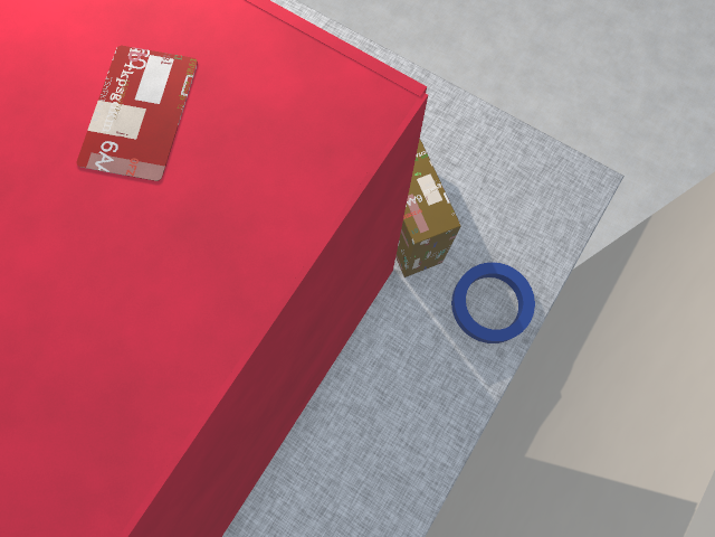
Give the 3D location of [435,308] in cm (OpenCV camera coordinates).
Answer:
(10.6, 5.4, 76.7)

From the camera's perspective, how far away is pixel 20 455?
299 mm

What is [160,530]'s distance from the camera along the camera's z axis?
35.1cm

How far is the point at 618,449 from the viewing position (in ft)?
1.745

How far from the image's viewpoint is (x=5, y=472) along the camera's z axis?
11.68 inches

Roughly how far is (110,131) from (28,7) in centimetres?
11.2

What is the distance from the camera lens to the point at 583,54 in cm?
176.3

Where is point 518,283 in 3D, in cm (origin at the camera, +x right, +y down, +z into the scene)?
(21.6, 2.0, 75.0)

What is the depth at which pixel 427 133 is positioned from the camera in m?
0.833

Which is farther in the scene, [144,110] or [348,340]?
[348,340]

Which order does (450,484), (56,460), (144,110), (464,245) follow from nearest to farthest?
(56,460) → (144,110) → (450,484) → (464,245)

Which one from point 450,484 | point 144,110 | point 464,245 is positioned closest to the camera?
point 144,110

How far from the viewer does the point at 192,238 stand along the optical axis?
0.328 m

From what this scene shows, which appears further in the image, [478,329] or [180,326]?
[478,329]

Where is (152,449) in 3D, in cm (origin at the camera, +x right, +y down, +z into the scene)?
(-10.9, 9.6, 29.9)

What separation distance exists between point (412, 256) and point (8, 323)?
44.9cm

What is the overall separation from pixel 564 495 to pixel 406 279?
32.9 centimetres

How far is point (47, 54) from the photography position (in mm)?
360

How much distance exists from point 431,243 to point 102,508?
448mm

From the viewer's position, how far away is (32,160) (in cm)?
34.2

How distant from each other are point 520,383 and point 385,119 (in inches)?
32.99

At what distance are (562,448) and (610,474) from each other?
0.154 m

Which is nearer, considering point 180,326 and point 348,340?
point 180,326
